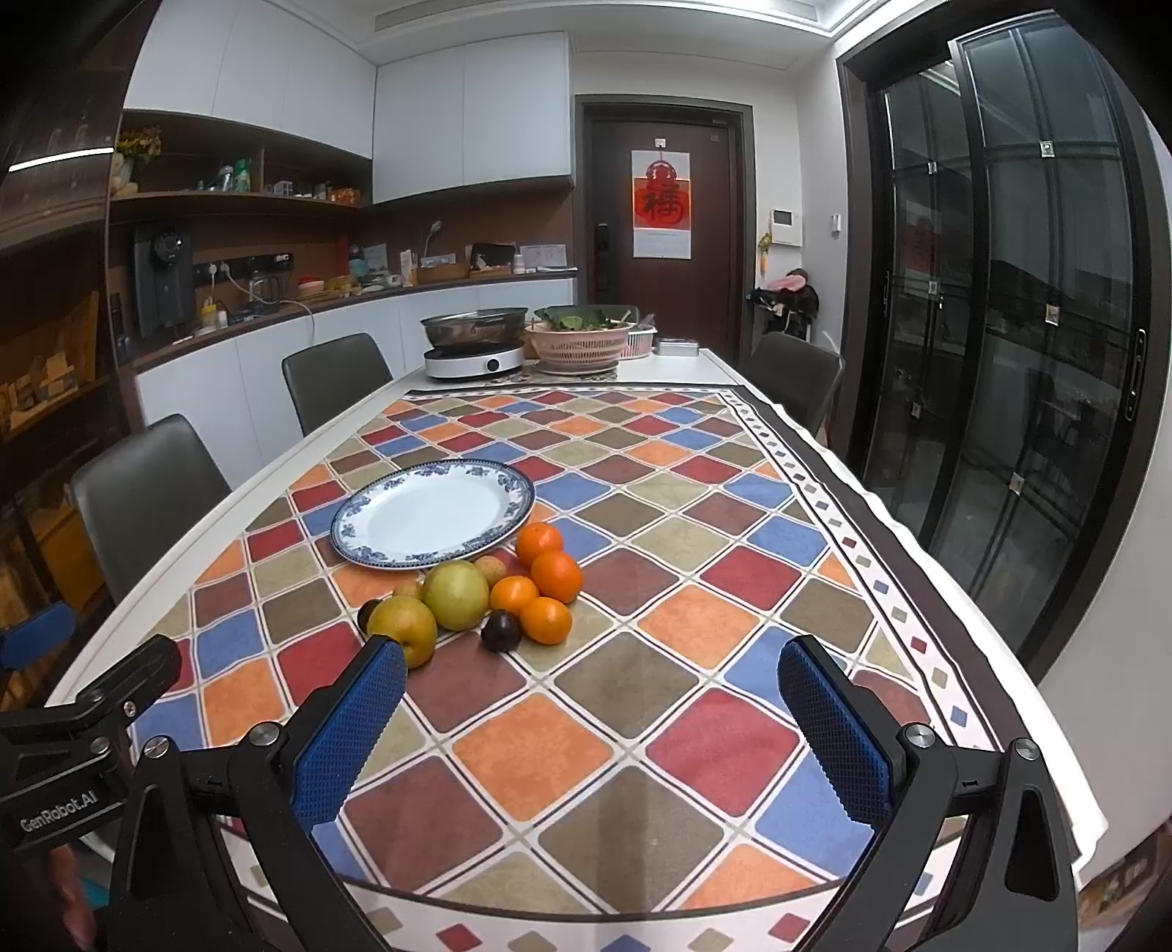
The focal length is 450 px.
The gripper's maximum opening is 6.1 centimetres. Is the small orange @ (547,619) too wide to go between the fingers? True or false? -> False.
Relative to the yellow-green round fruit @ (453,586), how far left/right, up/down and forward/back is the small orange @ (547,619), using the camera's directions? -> 6.4 centimetres to the right, then 2.1 centimetres down, then 0.0 centimetres back.
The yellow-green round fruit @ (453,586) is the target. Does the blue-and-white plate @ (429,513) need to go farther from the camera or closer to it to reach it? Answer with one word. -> Closer.
